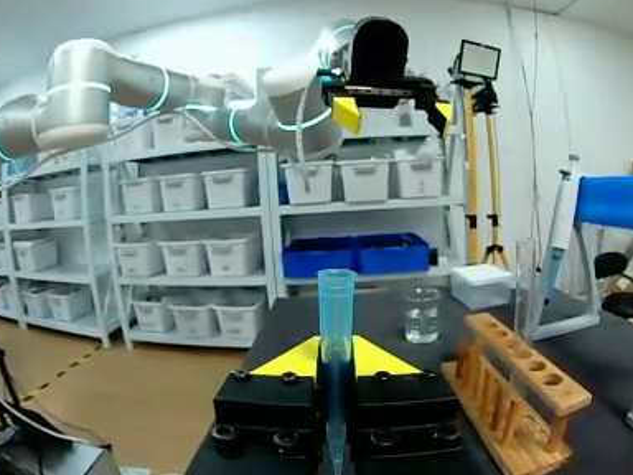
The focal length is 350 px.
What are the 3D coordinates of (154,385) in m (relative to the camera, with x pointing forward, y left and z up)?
(1.764, 0.963, -0.879)

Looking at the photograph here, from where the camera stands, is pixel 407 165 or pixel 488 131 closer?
pixel 407 165

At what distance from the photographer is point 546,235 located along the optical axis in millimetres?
2406

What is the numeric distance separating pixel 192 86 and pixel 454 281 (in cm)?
76.5

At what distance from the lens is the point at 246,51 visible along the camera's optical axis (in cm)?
242.1

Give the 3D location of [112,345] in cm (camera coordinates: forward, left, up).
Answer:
(224.3, 155.9, -84.3)

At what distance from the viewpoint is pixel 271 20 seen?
2374mm

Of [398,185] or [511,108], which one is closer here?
[398,185]

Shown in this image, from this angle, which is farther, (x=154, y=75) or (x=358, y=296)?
(x=358, y=296)

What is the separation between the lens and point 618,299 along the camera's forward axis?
135.2cm

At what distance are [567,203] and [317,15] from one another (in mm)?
2600

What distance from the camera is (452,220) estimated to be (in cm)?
239.1

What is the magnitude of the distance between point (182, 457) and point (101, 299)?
169.4 cm

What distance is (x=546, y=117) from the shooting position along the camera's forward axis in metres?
2.302

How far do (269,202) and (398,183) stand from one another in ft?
2.475

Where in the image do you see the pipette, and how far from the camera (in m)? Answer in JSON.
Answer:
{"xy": [561, 235], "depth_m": 0.418}

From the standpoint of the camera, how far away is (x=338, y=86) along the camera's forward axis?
0.368 m

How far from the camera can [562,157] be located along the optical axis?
2.326 meters
